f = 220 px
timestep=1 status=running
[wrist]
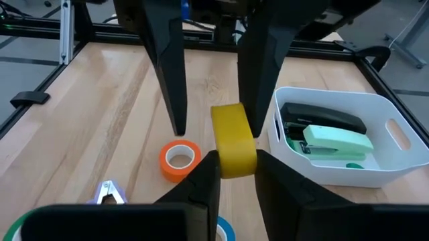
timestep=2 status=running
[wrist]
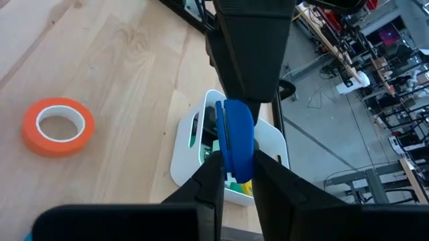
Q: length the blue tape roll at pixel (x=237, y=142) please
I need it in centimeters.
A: around 3.9 cm
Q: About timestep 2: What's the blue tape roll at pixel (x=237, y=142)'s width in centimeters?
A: 1.6 cm
